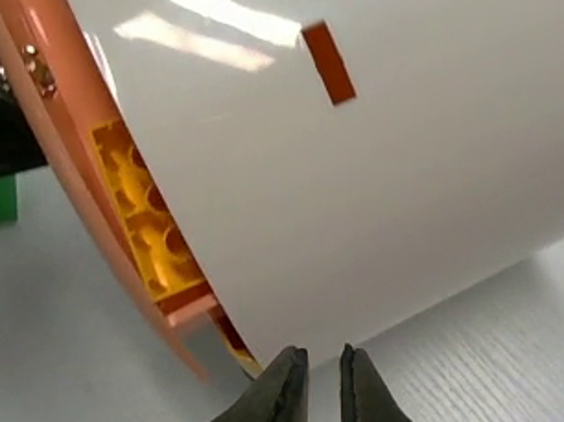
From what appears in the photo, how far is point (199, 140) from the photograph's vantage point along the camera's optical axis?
198 millimetres

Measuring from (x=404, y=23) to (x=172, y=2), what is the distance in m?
0.06

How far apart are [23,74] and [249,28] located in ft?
0.20

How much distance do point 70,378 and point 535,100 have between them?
31.8 centimetres

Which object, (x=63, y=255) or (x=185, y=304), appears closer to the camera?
(x=185, y=304)

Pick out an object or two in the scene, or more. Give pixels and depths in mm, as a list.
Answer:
- drum [373,72]: 204 mm

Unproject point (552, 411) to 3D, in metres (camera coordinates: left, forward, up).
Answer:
(-0.152, 0.384, -0.112)

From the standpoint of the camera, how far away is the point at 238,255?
0.686 feet

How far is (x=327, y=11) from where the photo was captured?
20.1 cm

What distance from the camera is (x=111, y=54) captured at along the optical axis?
195mm

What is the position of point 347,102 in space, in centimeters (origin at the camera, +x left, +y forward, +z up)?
(-1.9, 20.4, 3.0)

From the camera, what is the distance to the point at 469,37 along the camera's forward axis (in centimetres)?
20.6

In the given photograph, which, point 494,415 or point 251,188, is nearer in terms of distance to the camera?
point 251,188

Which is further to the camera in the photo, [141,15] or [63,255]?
[63,255]

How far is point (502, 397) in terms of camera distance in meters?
0.39

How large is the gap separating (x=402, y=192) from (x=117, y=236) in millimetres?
84

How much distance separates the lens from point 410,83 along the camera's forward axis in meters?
0.21

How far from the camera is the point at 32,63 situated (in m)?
0.20
